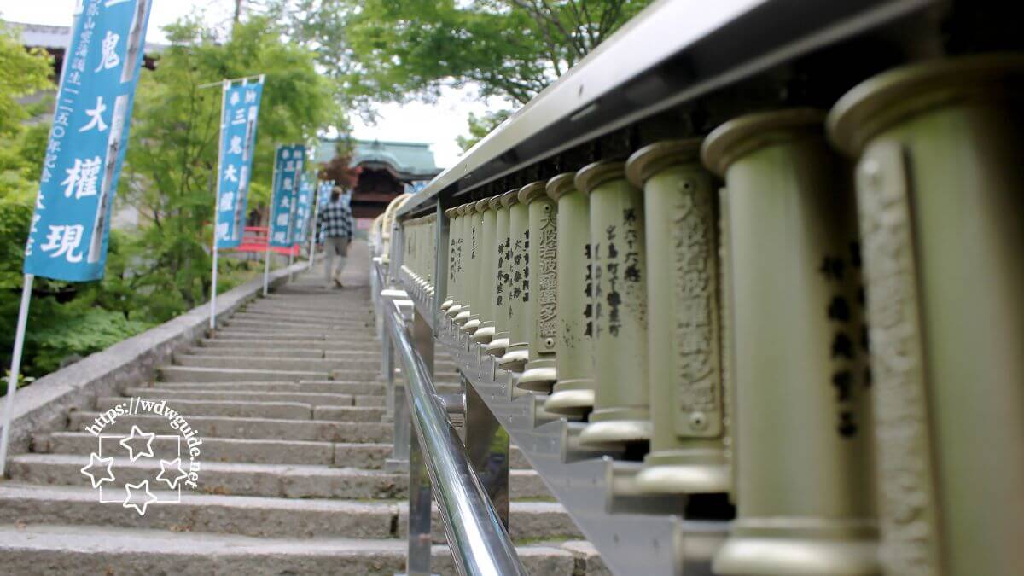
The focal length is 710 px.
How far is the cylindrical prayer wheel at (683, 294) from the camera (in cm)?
61.8
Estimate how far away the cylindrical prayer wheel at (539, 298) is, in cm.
103.3
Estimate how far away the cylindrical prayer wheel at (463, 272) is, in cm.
158.2
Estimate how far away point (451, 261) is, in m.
1.822
